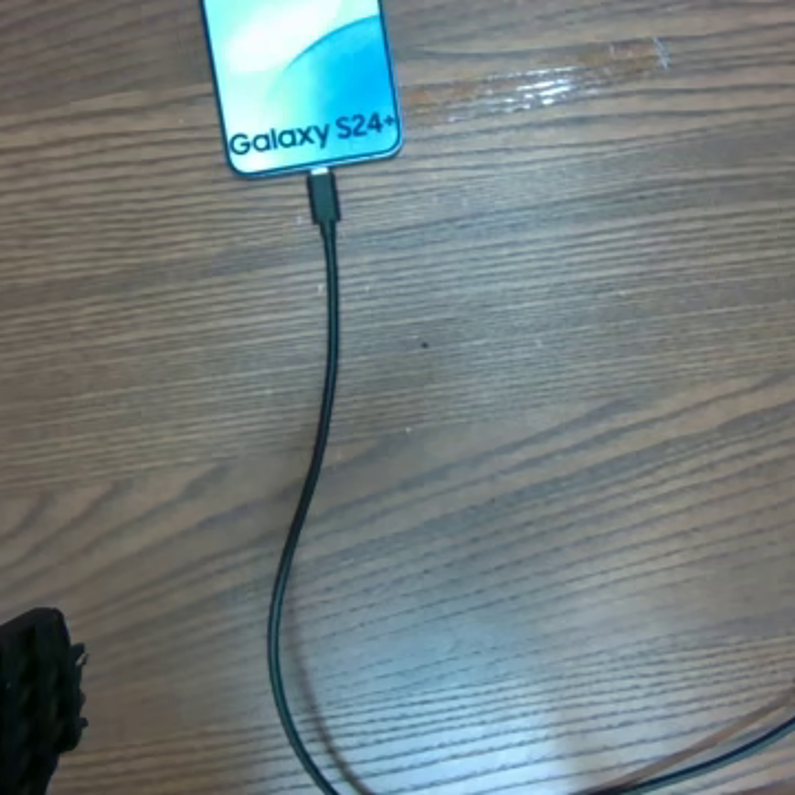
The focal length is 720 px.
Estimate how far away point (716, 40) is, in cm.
30.9
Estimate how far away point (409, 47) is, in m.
0.306
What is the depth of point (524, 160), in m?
0.311
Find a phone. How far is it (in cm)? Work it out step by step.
Pixel: (299, 51)
Endpoints: (217, 91), (389, 64)
Apparent size = sqrt((389 - 217)^2 + (91 - 64)^2) = 174 px
True size ≈ 7.3 cm
Distance = focal length * true size / apparent size = 720 * 7.3 / 174 = 30.2 cm
